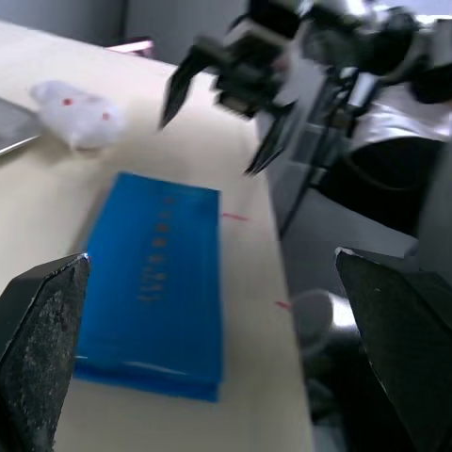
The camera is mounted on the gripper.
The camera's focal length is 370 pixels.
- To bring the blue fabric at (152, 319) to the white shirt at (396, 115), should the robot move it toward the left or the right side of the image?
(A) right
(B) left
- A
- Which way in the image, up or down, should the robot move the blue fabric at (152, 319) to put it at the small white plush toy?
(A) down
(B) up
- B
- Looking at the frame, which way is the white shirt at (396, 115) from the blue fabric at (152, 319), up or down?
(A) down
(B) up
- B
